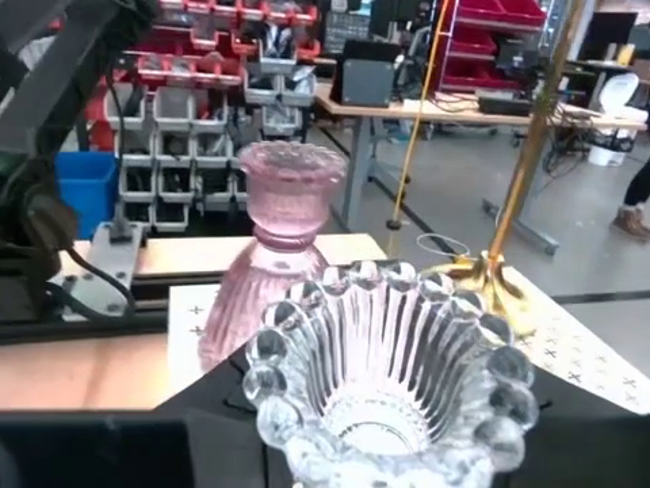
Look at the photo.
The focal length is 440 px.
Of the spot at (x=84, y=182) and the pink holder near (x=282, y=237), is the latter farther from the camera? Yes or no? no
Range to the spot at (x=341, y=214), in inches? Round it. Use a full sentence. From the lens, the spot at (x=341, y=214) is about 108 inches away.
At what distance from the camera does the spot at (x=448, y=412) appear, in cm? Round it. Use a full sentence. Looking through the camera, the spot at (x=448, y=412) is about 8 centimeters away.
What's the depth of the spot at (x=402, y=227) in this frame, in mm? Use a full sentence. The range from the camera to the spot at (x=402, y=227) is 2720 millimeters.
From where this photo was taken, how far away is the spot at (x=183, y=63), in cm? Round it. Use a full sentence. Looking through the camera, the spot at (x=183, y=63) is about 184 centimeters away.
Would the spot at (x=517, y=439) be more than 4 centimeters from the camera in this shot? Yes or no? yes
